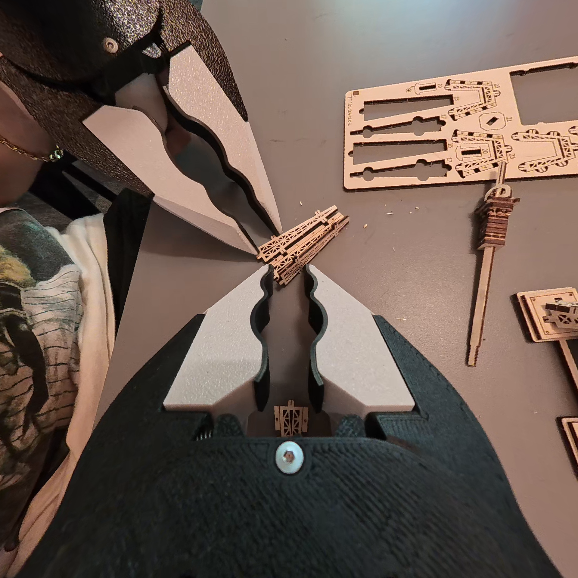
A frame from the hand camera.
Estimate the depth separation of the point at (325, 184) relative to the point at (290, 554). Measure in cm. Round it. Number only. 13
Estimate the depth separation of the point at (388, 41) relative to the small lattice offcut at (290, 420). Measure in cm. Round it. Number only. 6
Estimate the depth separation of the point at (499, 186) relative to the point at (355, 387). Measure in cm. Round it. Number only. 7
Estimate the depth separation of the point at (22, 229) relative to the point at (326, 331). Measure in cm. Round it. Number only. 14
What's the length of the vector from the small lattice offcut at (290, 420) to the point at (326, 331) (cm)? Round it. Number only. 8
Give an estimate of the distance between the point at (290, 554) and the point at (499, 186). Measure in cm. Round it. Number only. 18
Determine the distance from the point at (325, 184) to the point at (355, 387). Measure in cm. Round it. Number only. 15
